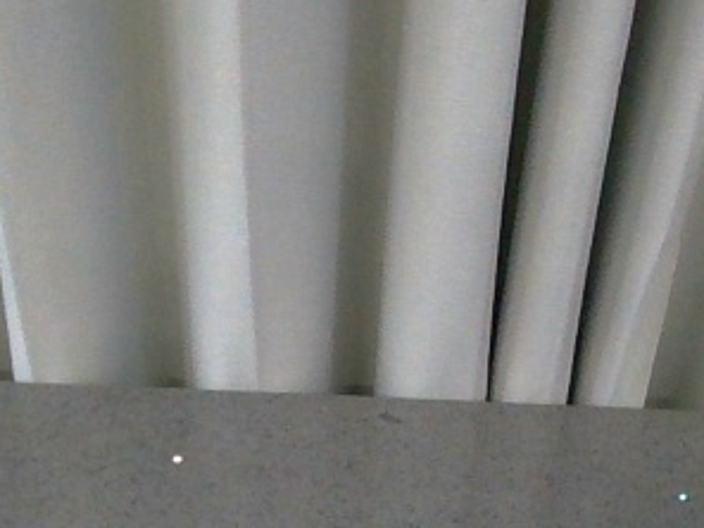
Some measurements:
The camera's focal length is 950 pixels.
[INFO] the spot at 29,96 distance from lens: 57.0 cm
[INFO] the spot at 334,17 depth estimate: 56.4 cm
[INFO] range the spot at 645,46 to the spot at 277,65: 21.1 cm
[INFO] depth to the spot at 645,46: 56.2 cm
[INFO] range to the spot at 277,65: 56.1 cm
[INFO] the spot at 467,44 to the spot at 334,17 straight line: 7.8 cm
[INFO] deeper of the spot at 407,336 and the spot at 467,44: the spot at 407,336
